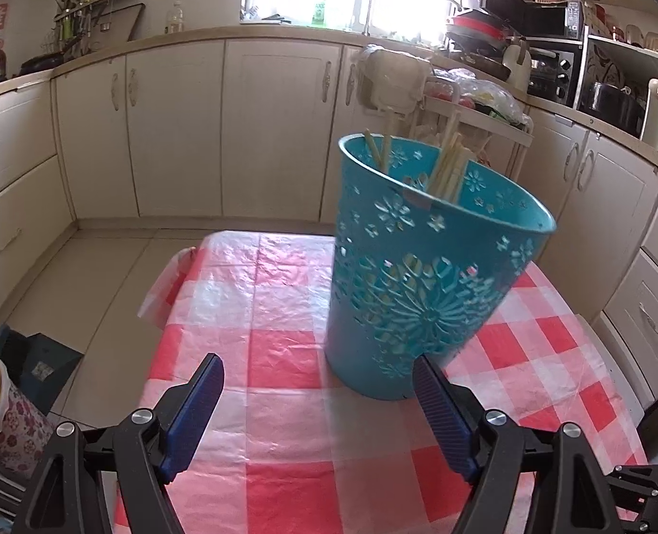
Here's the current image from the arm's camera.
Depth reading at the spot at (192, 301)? 247 millimeters
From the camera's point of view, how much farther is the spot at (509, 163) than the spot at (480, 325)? 751 millimeters
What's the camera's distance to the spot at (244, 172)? 981 millimeters
